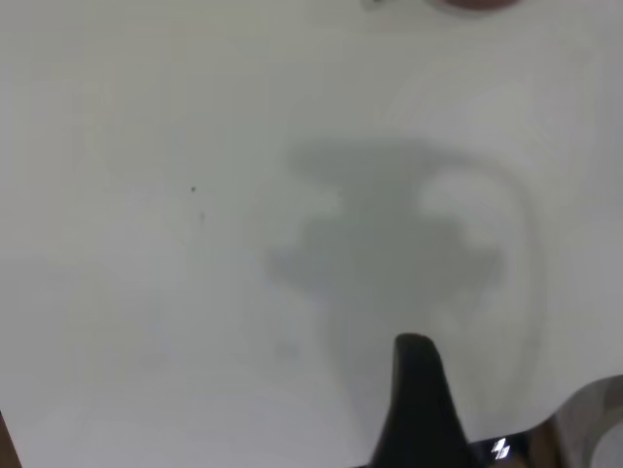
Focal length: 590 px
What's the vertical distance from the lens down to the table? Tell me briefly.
The lens's height over the table is 431 mm.

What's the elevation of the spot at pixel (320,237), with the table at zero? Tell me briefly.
The spot at pixel (320,237) is 0 mm above the table.

